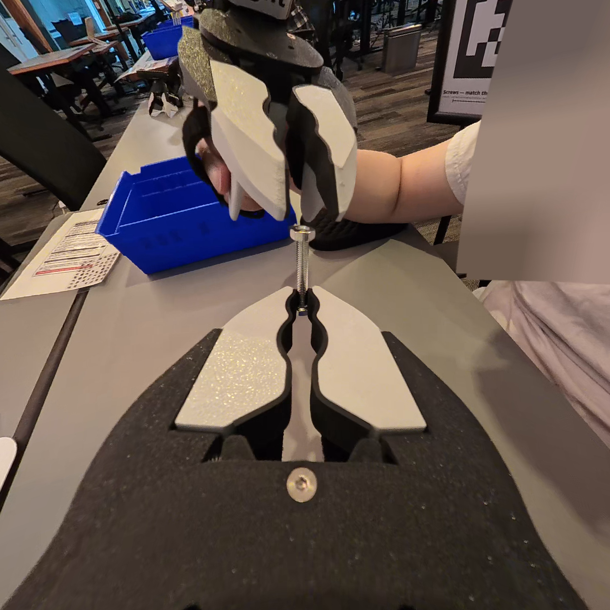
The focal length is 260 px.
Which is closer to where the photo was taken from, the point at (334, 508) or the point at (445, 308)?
the point at (334, 508)
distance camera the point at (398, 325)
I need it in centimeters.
about 33.0 centimeters
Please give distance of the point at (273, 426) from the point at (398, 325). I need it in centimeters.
about 29.0 centimeters
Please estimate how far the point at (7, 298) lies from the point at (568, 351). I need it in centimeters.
about 85.0 centimeters
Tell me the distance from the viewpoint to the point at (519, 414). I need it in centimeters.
about 25.3 centimeters
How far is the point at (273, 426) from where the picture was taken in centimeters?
about 7.1 centimeters
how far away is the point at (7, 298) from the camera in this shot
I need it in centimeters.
about 46.4 centimeters
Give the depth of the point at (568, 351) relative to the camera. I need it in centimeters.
about 28.0 centimeters
